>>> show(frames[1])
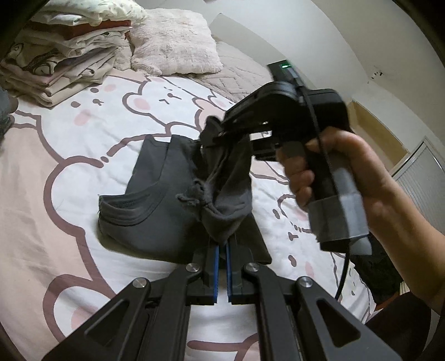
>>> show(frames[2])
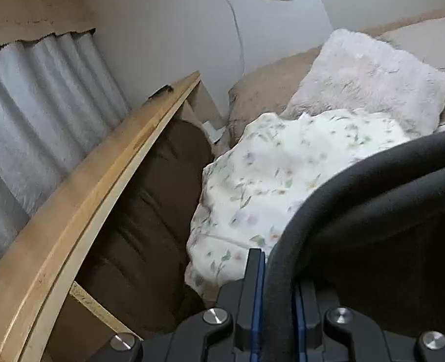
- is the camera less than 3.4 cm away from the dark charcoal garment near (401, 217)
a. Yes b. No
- b. No
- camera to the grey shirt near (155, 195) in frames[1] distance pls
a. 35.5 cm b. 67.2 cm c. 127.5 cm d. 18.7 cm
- d. 18.7 cm
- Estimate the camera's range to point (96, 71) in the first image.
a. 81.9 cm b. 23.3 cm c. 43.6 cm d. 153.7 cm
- b. 23.3 cm
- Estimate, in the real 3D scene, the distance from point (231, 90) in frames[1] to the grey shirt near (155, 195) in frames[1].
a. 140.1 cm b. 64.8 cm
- b. 64.8 cm
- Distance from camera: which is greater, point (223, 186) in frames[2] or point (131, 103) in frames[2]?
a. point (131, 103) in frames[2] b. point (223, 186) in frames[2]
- a. point (131, 103) in frames[2]
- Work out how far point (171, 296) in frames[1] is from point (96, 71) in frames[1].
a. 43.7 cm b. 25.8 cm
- a. 43.7 cm
